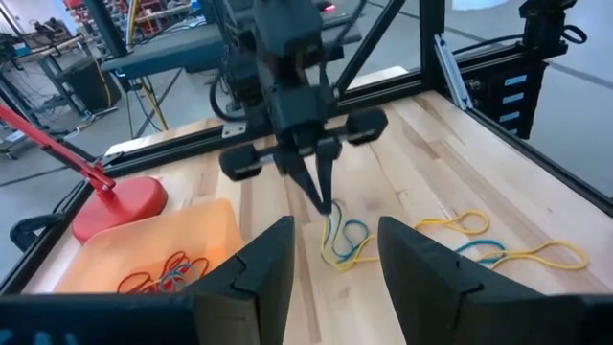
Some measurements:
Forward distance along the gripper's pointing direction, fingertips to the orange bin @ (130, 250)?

25.0 centimeters forward.

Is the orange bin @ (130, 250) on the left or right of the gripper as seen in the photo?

left

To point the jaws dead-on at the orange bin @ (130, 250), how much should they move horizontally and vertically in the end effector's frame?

24.6 centimeters left, then 17.6 centimeters down.

